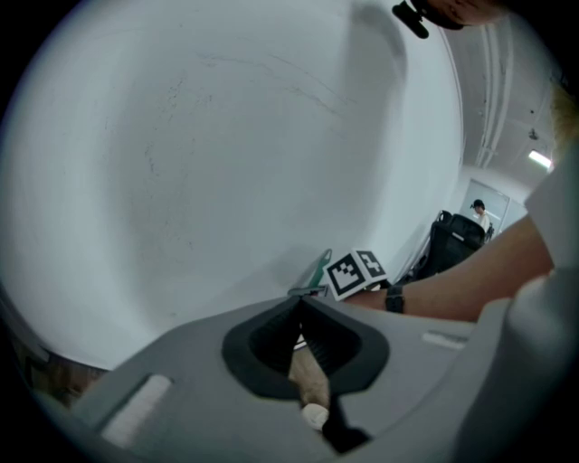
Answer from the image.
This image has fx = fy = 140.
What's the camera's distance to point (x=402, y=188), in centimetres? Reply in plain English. Maybe 37.2 cm.
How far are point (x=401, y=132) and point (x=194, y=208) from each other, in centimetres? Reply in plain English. 47.6 cm or so.
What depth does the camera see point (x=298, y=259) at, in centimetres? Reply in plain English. Somewhere near 28.3 cm.
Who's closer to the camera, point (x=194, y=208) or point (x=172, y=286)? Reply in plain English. Point (x=194, y=208) is closer to the camera.
